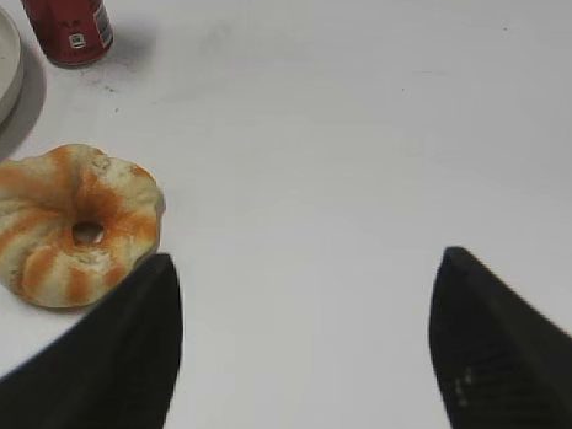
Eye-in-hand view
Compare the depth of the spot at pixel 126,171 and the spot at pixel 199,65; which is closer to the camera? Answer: the spot at pixel 126,171
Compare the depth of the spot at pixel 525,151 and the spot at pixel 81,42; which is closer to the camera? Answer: the spot at pixel 525,151
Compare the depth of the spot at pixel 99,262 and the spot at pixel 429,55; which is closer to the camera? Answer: the spot at pixel 99,262
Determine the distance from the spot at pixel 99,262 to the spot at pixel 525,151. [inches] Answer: 11.1 inches
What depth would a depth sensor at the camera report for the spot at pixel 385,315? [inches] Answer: 13.8 inches
